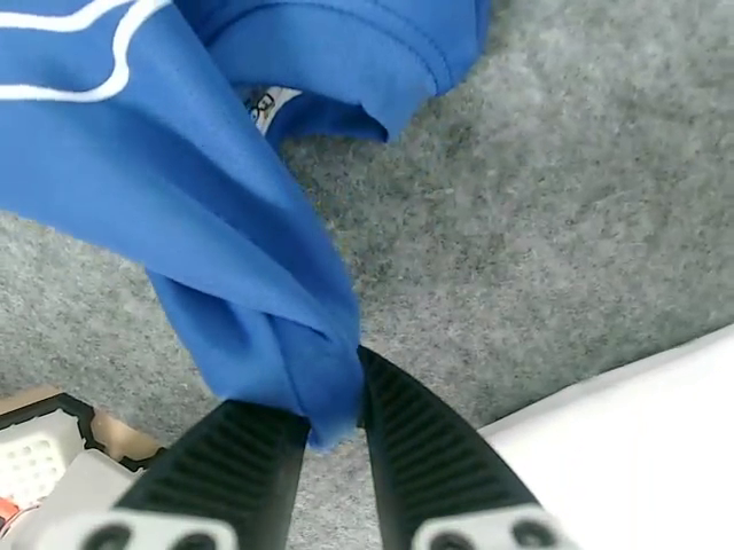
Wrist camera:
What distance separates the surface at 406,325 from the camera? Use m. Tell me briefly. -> From the viewpoint of this photo, the surface at 406,325 is 0.206 meters away.
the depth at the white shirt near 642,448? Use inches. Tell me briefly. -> The camera is separated from the white shirt near 642,448 by 8.3 inches.
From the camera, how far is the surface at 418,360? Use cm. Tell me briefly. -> The surface at 418,360 sits 21.4 centimeters from the camera.
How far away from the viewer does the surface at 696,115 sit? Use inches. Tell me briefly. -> The range from the camera to the surface at 696,115 is 6.2 inches.
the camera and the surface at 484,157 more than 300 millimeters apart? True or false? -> False.
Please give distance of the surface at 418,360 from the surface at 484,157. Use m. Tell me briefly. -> Between the surface at 418,360 and the surface at 484,157, the distance is 0.088 meters.
